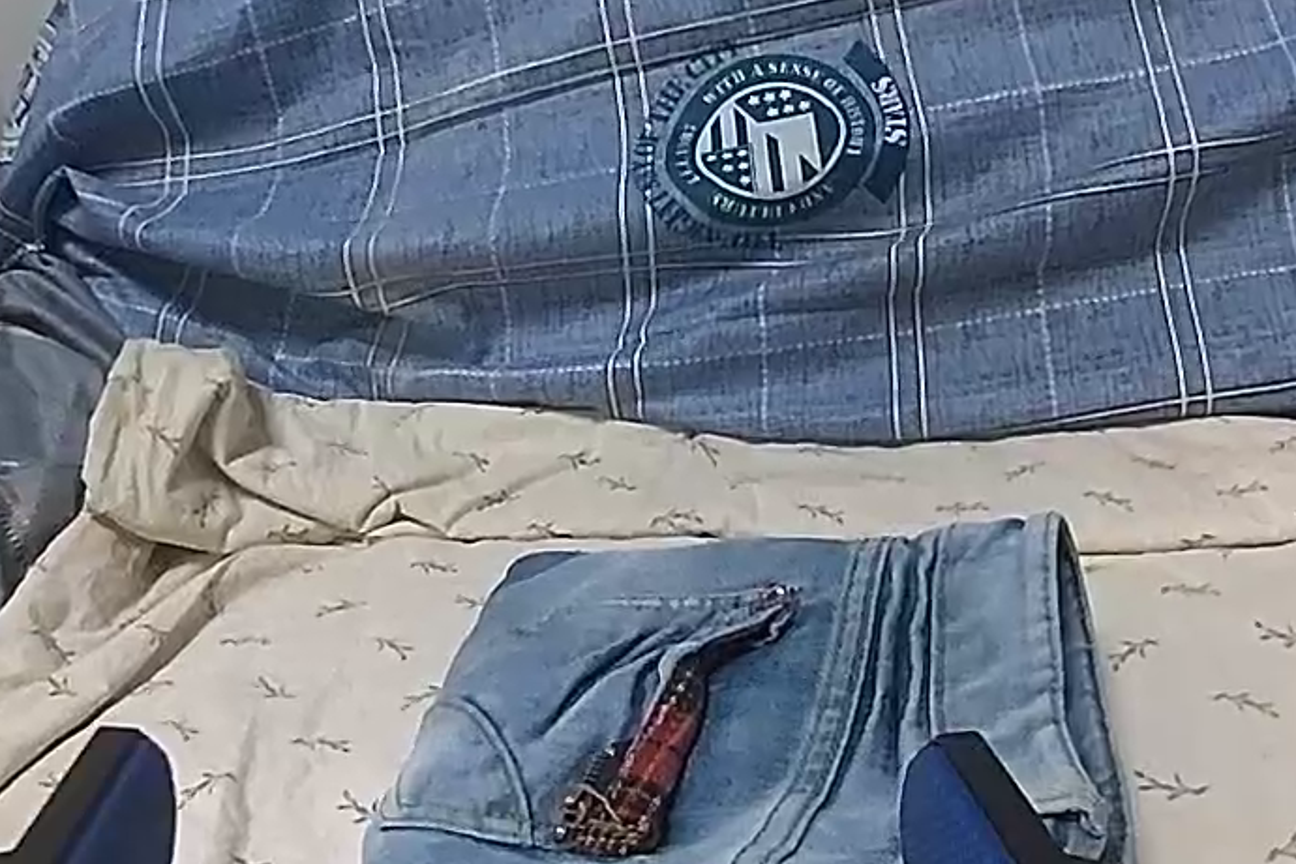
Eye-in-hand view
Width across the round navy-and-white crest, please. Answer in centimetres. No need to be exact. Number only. 15
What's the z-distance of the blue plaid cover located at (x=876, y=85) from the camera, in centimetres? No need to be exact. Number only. 61
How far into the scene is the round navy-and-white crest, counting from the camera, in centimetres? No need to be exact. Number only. 62
